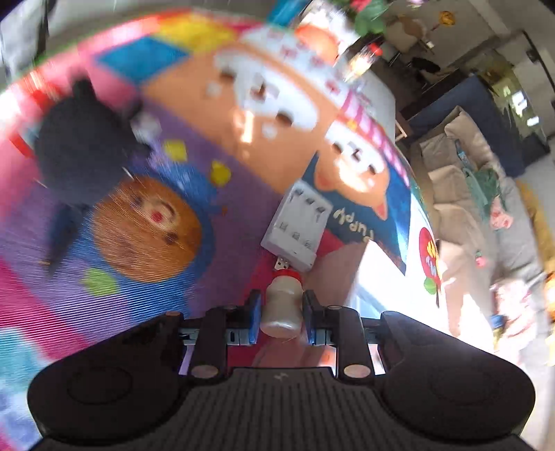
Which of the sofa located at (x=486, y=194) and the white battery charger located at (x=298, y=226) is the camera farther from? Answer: I think the sofa.
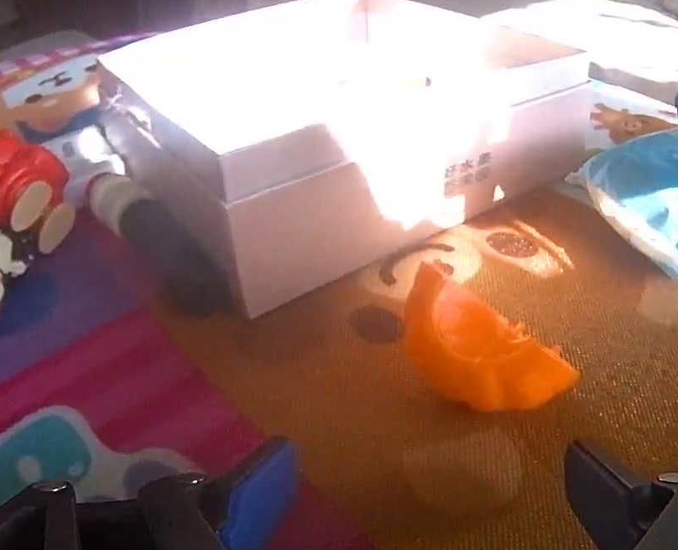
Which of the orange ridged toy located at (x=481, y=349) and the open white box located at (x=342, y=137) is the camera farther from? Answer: I think the open white box.
